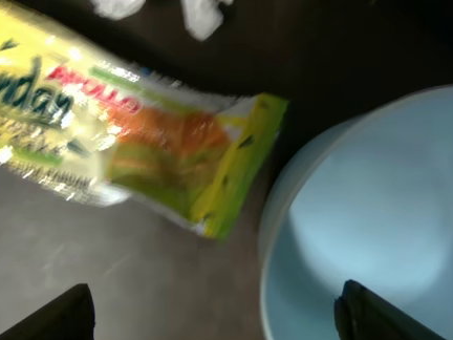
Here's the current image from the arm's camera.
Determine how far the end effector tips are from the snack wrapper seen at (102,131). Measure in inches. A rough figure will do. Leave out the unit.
3
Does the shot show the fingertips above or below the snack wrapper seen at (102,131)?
below
